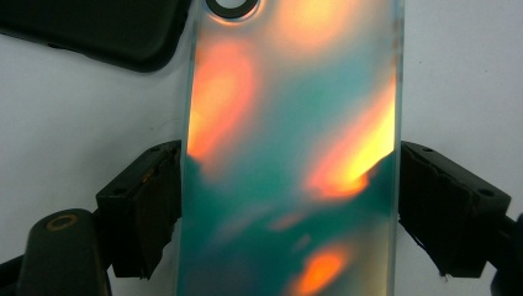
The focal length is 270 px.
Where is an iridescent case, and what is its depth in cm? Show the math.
Pixel: (292, 138)
Edge pixels: (187, 145), (396, 151)
Size in the image = √((396 - 187)² + (151 - 145)²) = 209 px
Physical size ≈ 6.6 cm
Distance from the camera = focal length · physical size / size in the image = 270 · 6.6 / 209 = 8.5 cm
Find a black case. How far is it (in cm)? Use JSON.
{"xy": [123, 32], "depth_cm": 9.6}
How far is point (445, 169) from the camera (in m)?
0.07
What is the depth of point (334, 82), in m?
0.09
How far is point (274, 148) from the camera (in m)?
0.08
